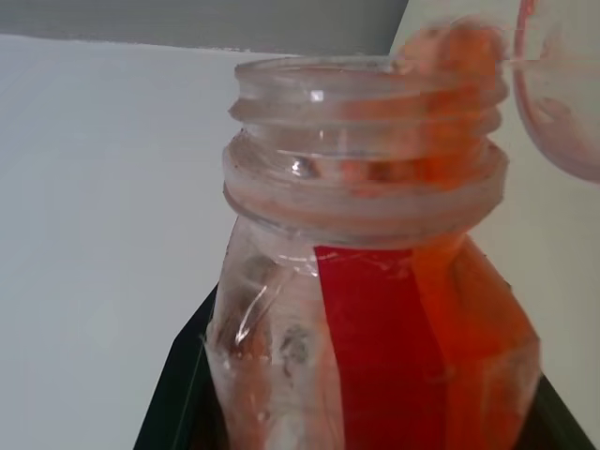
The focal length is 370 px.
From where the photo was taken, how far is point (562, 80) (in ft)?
0.879

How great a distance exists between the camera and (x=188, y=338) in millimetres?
68

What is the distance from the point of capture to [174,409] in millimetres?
58

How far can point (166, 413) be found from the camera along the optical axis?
2.27 inches

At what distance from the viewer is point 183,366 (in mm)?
64

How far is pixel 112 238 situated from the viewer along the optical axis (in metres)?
0.505

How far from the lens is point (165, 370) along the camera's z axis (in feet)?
0.207

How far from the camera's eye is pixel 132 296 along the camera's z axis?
1.526 feet

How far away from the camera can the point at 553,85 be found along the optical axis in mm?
275
